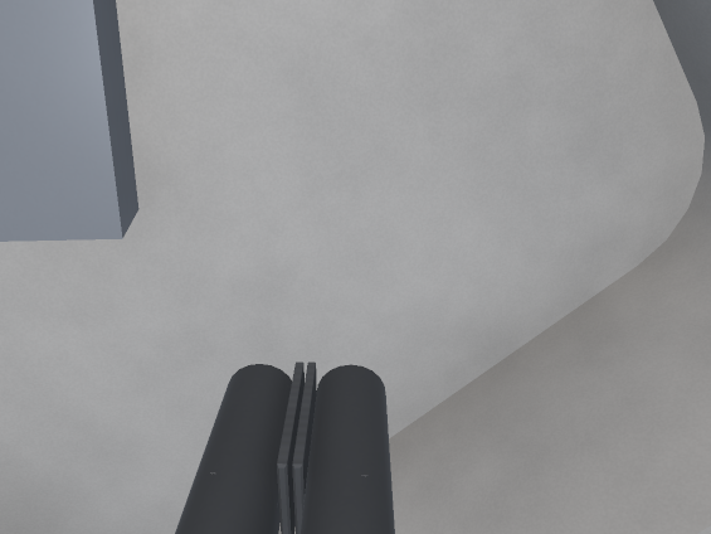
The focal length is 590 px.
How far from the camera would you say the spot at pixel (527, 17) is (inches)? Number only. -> 6.4
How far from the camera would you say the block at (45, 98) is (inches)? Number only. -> 5.1
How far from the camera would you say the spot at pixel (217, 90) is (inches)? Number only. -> 6.2
